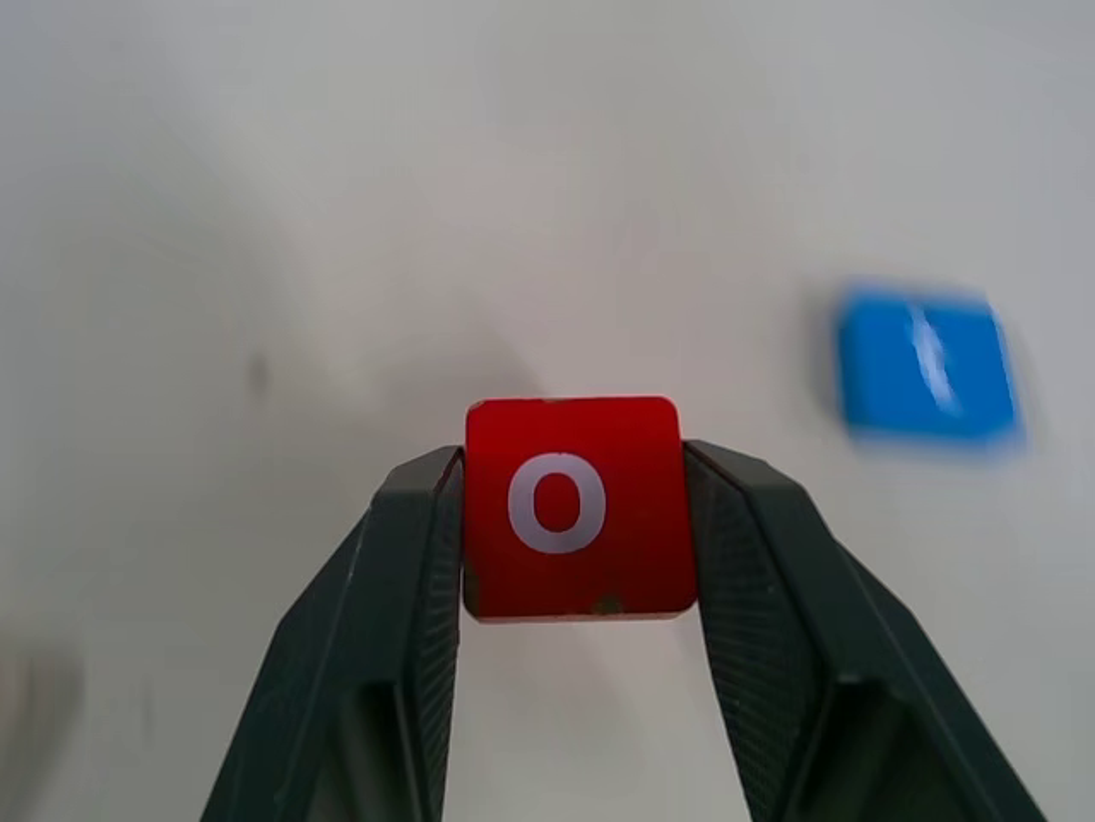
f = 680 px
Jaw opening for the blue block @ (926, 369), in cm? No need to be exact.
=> 4cm
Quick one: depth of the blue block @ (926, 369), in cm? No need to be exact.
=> 14cm
